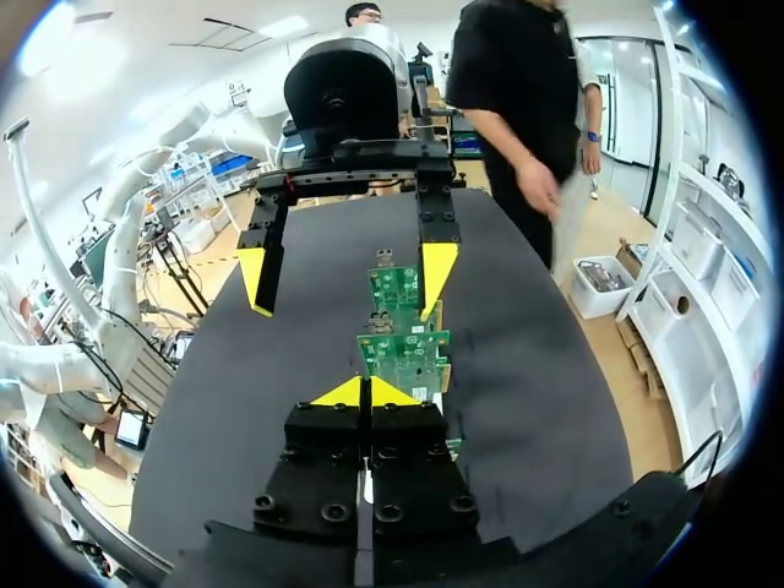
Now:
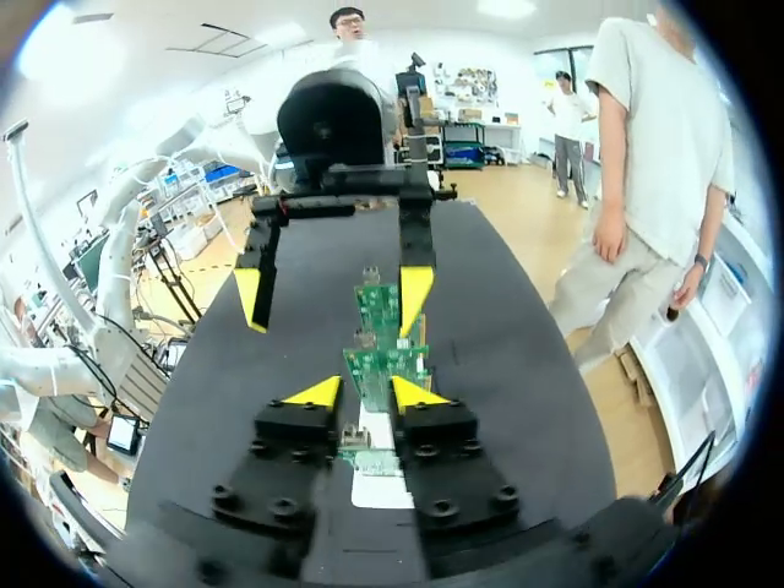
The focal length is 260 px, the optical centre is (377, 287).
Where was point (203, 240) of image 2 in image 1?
[211, 233]
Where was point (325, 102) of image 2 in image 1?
[335, 69]
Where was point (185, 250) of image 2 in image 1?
[193, 244]
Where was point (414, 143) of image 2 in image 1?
[422, 133]
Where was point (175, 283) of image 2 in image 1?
[183, 276]
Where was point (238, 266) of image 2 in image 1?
[242, 246]
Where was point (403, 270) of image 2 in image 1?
[425, 246]
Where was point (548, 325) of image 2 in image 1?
[565, 313]
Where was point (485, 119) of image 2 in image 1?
hidden
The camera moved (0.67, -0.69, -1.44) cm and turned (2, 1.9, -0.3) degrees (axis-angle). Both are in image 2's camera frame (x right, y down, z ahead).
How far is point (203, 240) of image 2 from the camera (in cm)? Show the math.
Same point in image 1: (211, 233)
Lens distortion: too large to triangulate
Estimated depth ≈ 258.9 cm
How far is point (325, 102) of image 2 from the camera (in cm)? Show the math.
Same point in image 1: (335, 69)
Lens distortion: too large to triangulate
Estimated depth ≈ 12.0 cm
